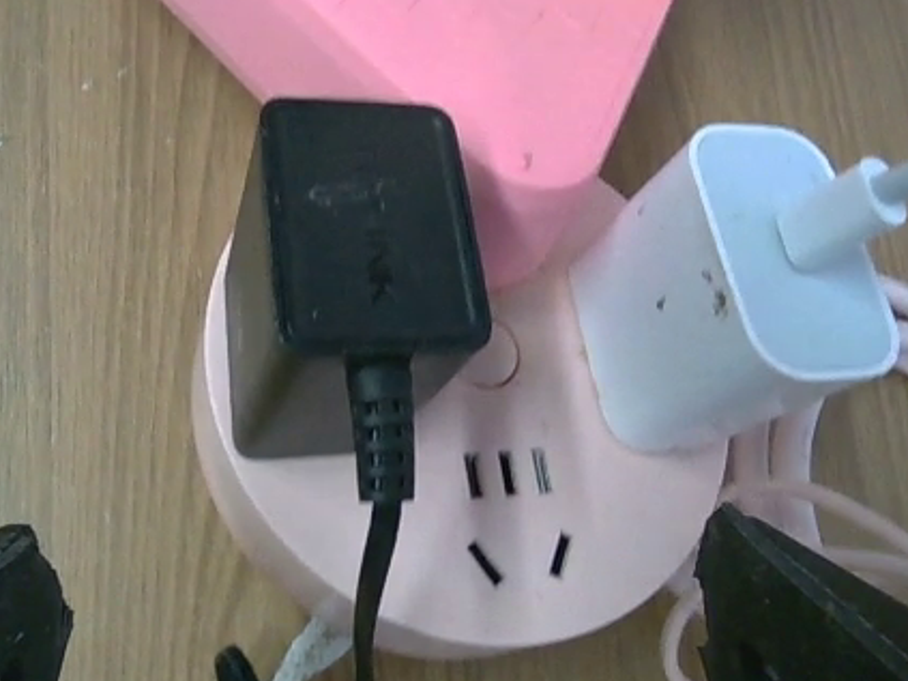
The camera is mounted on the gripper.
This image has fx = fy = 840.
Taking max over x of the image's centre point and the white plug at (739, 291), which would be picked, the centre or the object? The object.
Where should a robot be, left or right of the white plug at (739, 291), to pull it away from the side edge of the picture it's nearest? Left.
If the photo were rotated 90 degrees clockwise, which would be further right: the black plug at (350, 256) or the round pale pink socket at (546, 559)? The black plug.
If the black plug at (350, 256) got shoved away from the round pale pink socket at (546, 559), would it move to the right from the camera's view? No.
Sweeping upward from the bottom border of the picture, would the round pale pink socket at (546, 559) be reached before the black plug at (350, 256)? Yes.
